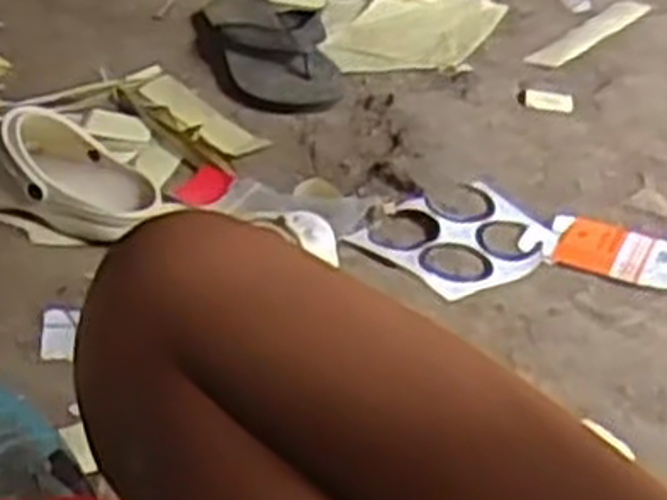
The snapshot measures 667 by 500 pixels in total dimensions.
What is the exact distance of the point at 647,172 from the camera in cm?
110.2

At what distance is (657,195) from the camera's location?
1.071 metres

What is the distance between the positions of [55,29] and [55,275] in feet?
1.599

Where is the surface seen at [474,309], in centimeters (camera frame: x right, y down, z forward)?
(10.1, 4.3, 92.0)

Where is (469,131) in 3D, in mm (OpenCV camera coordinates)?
(123, -112, 1136)

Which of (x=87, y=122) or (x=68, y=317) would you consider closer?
(x=68, y=317)

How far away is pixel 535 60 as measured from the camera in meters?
1.272

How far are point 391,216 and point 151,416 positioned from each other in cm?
57.2

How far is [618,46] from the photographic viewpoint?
1295 millimetres

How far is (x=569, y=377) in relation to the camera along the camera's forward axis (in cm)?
86.2

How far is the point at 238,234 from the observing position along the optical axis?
529 mm

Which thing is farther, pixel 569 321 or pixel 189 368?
pixel 569 321

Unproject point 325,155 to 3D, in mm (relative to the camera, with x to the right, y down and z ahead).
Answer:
(-9, -90, 1119)

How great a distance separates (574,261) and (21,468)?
2.208 feet

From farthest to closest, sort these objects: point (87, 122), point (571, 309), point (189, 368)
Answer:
point (87, 122), point (571, 309), point (189, 368)

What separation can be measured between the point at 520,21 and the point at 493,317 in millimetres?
544

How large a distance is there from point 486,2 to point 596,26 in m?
0.126

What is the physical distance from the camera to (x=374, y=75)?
1.245 m

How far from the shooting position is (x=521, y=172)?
3.552ft

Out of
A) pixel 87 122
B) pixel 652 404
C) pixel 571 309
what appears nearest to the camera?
pixel 652 404

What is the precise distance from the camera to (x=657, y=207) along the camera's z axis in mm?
1057

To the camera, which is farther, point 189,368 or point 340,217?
point 340,217

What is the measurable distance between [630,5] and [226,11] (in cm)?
45.1
